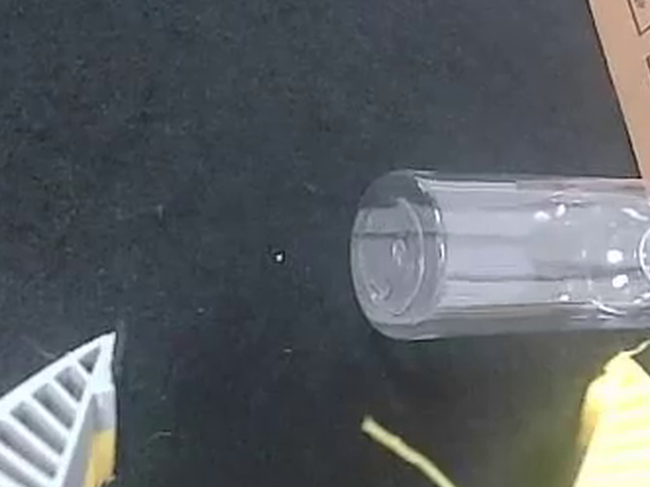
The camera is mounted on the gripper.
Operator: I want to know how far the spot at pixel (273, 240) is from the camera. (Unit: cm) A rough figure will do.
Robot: 24 centimetres
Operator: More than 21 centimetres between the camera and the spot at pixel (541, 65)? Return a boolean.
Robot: True
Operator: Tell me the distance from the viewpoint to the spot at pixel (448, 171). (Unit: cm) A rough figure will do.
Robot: 28 centimetres
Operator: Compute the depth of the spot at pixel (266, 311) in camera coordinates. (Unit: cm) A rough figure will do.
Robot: 23 centimetres
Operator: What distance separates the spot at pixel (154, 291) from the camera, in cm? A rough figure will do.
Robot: 22 centimetres
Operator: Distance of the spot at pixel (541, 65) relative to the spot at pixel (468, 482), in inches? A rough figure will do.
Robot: 6 inches
